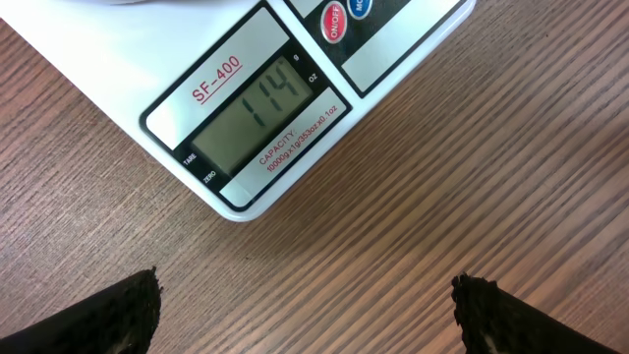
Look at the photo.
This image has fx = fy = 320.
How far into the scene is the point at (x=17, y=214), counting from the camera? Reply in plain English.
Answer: The z-distance from the camera to the point at (x=17, y=214) is 14.1 centimetres.
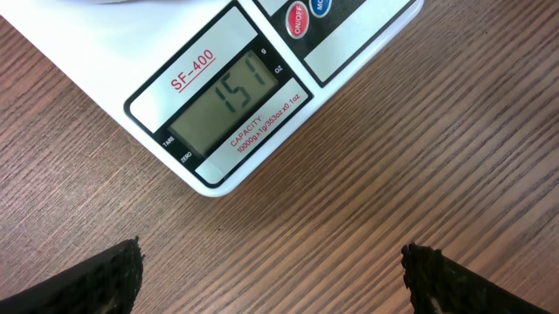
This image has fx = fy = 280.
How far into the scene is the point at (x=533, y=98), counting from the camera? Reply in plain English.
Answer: The z-distance from the camera to the point at (x=533, y=98) is 17.5 centimetres.
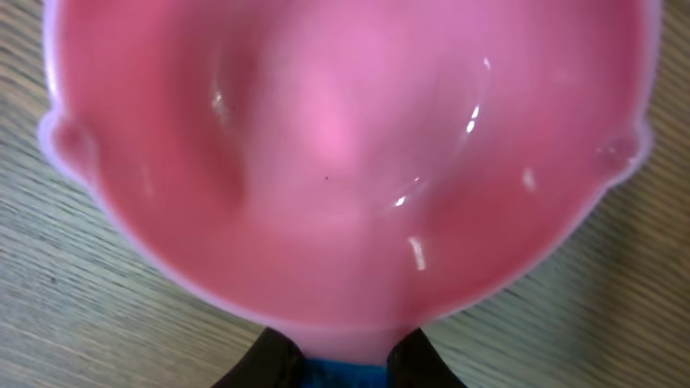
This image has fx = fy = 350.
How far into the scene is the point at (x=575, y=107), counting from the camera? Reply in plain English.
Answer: The z-distance from the camera to the point at (x=575, y=107) is 7.9 centimetres.
